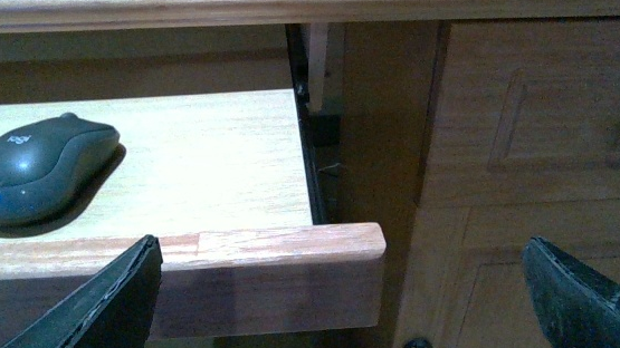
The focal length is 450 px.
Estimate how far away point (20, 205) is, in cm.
20.8
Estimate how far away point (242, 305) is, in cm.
18.2
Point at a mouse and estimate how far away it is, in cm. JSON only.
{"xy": [31, 171], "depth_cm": 21.4}
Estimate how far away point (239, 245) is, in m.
0.18
